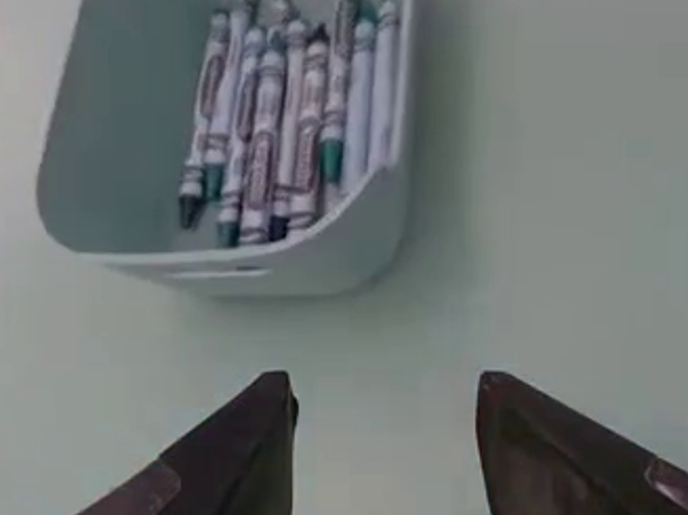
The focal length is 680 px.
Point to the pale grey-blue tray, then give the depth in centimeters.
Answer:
[276, 261], 17.0 centimeters

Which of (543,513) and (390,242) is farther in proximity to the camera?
(390,242)

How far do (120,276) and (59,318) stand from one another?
0.091 feet

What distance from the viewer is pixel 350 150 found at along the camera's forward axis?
8.77 inches

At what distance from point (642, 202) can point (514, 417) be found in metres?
0.13

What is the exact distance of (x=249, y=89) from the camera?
245mm

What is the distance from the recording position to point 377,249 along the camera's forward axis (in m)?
0.19

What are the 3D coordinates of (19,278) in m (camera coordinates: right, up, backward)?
(-0.127, -0.008, -0.262)

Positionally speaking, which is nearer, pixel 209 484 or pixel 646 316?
pixel 209 484

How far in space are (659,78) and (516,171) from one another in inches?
2.01

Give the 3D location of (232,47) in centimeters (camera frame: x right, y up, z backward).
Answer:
(-4.2, 7.8, -25.6)

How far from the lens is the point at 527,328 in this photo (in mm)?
192

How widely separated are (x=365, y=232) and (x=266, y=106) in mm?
83

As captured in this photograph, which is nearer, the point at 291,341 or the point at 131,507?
the point at 131,507

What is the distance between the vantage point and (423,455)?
18.6cm

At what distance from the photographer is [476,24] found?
0.24m

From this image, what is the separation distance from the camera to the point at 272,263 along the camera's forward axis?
6.77 inches

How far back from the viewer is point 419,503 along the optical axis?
181mm
